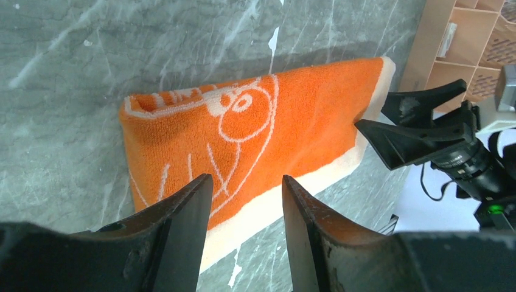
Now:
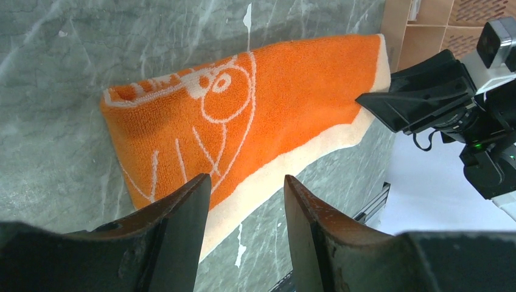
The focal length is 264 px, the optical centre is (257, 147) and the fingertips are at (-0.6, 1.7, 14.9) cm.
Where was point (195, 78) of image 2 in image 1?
[216, 95]
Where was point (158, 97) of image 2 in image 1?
[178, 111]
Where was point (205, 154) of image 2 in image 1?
[216, 172]
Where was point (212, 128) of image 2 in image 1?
[226, 146]
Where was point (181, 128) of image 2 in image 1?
[196, 143]
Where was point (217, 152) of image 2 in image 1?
[228, 172]
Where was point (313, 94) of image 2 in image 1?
[331, 122]
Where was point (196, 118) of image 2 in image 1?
[212, 135]
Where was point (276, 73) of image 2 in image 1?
[299, 99]
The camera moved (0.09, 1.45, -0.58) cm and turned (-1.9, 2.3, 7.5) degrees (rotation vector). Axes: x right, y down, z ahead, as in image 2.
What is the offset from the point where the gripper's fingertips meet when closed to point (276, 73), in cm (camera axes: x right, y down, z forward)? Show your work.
Match in image 1: (299, 99)
Lens distortion: small
Without the rotation = (299, 99) rotated by (1.9, -2.3, -7.5) degrees = (281, 86)
Parallax in y = 86 − 73 = 13 px
Pixels from centre = 86 − 147 = -61 px
Depth = (focal length × move down − pixels from centre × move ahead) ÷ parallax = (264 × 1.45 − (-61) × (-0.58)) ÷ 13 = (382.8 − 35.38) ÷ 13 = 347.42 ÷ 13 = 26.7 cm
Right of the camera = (x − centre x) × depth ÷ focal length = (276 − 257) × 26.7 ÷ 264 = 1.9 cm
Down from the camera = (y − centre y) × depth ÷ focal length = (73 − 147) × 26.7 ÷ 264 = -7.5 cm
From the fingertips = (right, down, depth) − fingertips = (1.9, -7.5, 26.7) − (-0.6, 1.7, 14.9) = (2.5, -9.2, 11.8) cm
Would closing now pinch that exact spot? no
